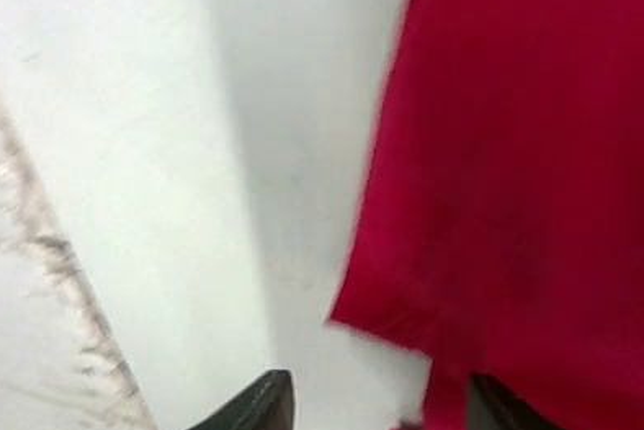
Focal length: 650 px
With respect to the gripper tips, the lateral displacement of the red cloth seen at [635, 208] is 4.4 centimeters right.
